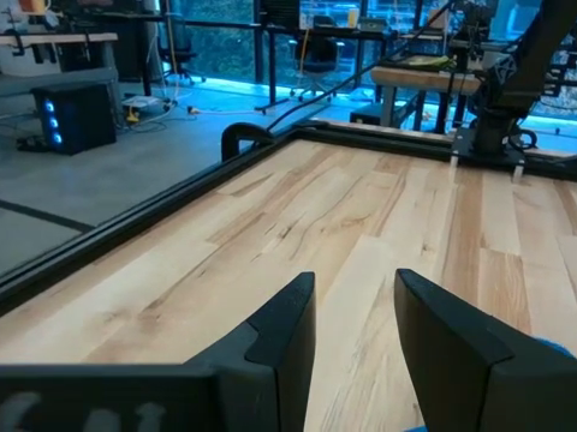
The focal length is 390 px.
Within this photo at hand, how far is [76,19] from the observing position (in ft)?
10.169

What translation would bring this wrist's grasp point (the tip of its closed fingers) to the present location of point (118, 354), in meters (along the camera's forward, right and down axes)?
(0.186, -0.143, 0.082)

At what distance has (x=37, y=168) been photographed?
2.770 meters

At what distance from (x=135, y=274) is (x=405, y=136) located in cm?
58.5

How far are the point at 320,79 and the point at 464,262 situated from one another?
4.489 metres

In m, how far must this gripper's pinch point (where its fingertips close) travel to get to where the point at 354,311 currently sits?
0.239

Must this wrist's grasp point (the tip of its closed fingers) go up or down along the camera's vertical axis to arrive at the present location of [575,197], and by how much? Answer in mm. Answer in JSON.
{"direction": "up", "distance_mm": 49}

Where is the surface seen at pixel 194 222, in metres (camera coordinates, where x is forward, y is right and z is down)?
(0.475, -0.112, 0.008)

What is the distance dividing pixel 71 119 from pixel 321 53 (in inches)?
107.28

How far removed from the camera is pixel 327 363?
0.285m

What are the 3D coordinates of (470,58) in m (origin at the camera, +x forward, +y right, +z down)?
(1.788, 0.866, -0.752)

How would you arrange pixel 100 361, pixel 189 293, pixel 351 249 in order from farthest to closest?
pixel 351 249
pixel 189 293
pixel 100 361

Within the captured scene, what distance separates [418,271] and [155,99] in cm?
390.9

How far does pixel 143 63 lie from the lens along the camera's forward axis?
12.593 feet

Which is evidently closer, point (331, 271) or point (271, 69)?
point (331, 271)

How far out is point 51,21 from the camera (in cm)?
289.8

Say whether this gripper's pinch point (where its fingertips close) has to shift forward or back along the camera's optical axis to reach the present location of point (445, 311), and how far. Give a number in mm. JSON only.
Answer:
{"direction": "back", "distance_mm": 33}

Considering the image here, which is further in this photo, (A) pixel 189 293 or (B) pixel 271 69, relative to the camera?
(B) pixel 271 69

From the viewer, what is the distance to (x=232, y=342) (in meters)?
0.066

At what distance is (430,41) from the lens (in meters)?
2.205

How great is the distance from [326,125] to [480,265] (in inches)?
20.33

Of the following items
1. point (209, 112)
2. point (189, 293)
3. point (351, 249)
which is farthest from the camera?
point (209, 112)

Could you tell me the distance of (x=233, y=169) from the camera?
0.610m

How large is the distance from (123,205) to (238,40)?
3.131 metres

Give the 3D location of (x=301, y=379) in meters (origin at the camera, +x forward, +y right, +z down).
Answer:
(0.079, 0.003, 0.033)

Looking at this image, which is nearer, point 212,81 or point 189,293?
point 189,293

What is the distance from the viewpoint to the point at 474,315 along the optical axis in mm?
73
